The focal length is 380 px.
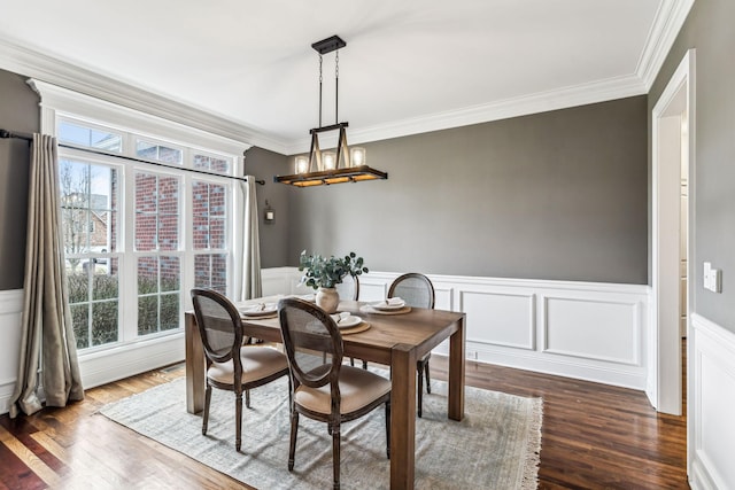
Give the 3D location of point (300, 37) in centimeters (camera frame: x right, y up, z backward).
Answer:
(-46, 143, -258)

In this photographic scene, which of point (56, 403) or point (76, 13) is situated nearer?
point (76, 13)

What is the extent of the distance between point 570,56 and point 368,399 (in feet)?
9.43

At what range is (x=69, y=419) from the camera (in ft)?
8.76

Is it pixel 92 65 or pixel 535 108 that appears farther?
pixel 535 108

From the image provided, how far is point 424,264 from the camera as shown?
429 centimetres

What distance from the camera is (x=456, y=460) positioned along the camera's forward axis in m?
2.17

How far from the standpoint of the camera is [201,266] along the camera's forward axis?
425 cm

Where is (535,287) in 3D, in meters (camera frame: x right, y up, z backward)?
(1.63, -0.41, -3.65)

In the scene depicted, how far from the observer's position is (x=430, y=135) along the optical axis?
4.24m

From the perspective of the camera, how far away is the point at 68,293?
9.95ft

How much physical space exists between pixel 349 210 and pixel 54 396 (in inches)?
130

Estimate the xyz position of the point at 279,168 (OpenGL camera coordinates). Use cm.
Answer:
(-121, 106, -520)

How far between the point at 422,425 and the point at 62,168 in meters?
3.50

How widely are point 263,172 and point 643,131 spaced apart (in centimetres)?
412

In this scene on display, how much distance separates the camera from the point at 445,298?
4.11 metres

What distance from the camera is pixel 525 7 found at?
7.41 feet

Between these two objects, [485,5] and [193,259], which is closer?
[485,5]

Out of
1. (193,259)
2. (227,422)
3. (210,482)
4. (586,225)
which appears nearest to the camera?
(210,482)

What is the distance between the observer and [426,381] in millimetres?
3107

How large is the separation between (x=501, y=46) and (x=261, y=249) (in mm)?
3548

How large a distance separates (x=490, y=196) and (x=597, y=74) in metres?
1.36

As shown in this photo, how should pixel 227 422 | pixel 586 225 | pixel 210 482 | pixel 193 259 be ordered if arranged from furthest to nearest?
pixel 193 259
pixel 586 225
pixel 227 422
pixel 210 482
